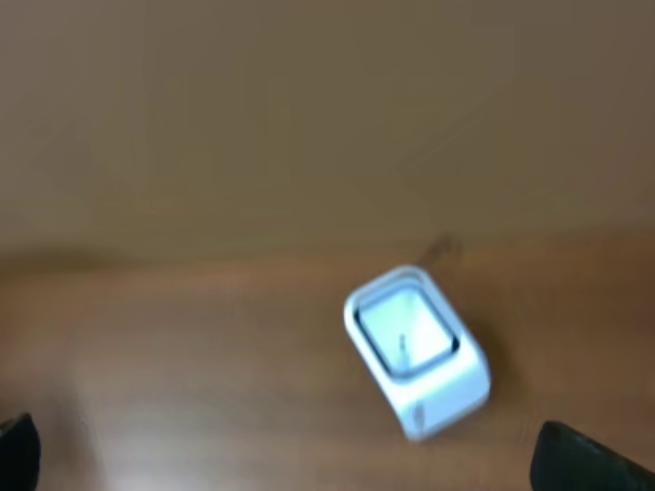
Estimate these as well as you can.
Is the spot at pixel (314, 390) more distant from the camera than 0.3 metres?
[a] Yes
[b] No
a
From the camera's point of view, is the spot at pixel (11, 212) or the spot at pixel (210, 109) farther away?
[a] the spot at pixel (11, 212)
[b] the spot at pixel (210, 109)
a
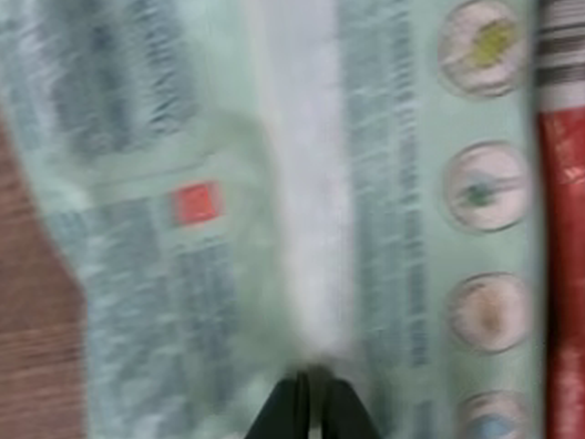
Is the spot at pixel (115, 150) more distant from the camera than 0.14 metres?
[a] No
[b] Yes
a
